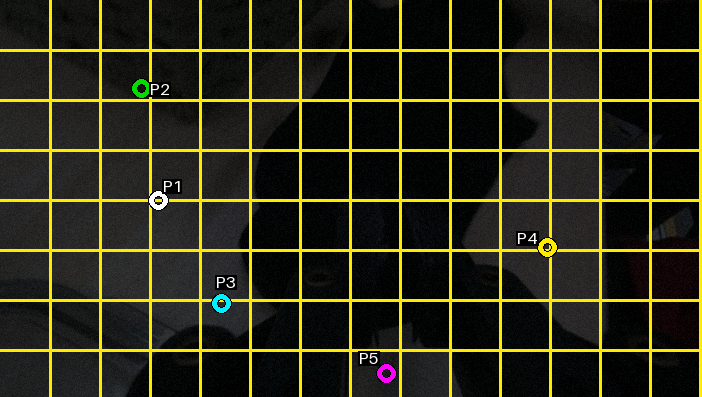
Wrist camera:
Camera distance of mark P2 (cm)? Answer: 14.8 cm
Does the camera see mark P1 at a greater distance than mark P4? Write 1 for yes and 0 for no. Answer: 0
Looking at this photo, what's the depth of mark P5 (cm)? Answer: 12.5 cm
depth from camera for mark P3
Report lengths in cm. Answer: 12.2 cm
